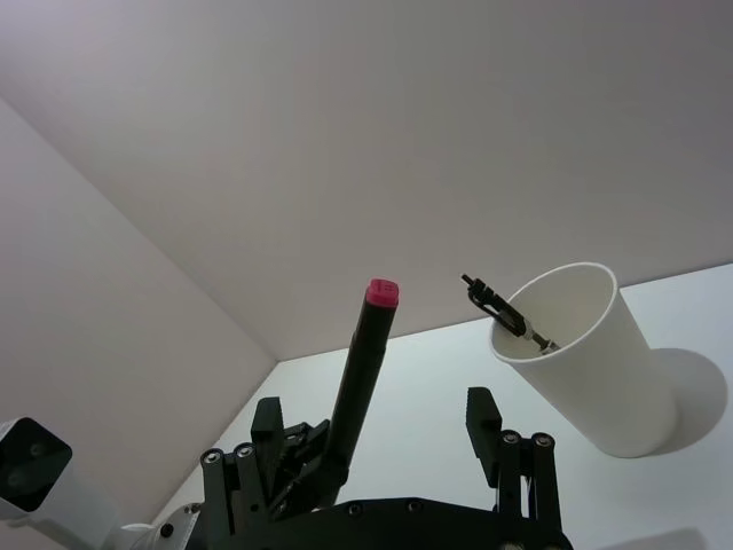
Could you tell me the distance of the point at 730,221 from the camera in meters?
0.351

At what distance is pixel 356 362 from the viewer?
0.646ft

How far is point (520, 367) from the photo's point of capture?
274 millimetres

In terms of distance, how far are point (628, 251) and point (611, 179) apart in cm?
7.8

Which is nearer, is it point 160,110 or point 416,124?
point 416,124

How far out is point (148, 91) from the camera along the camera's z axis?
57.0 cm

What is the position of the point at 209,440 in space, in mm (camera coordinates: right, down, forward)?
(-280, 299, 811)

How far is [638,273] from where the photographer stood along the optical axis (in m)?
0.422

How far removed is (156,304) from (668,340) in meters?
0.755

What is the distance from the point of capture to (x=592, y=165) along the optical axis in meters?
0.373

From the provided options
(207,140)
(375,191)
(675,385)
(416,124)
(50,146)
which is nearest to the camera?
(675,385)

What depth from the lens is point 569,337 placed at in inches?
12.96

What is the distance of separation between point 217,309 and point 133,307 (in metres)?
0.151

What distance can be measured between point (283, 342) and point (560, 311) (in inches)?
26.55

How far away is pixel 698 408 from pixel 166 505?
2.527ft

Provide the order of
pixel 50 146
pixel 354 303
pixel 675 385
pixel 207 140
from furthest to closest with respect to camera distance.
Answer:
pixel 50 146, pixel 354 303, pixel 207 140, pixel 675 385

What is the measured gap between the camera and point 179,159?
2.114 ft

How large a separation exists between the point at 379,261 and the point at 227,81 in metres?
0.280

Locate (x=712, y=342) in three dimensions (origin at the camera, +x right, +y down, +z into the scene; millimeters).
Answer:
(257, 49, 329)

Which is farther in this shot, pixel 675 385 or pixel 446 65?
pixel 446 65

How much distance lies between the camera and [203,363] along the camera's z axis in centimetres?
83.2

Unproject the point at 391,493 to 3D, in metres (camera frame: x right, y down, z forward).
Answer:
(0.028, 0.227, 0.468)

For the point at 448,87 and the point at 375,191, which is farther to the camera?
the point at 375,191
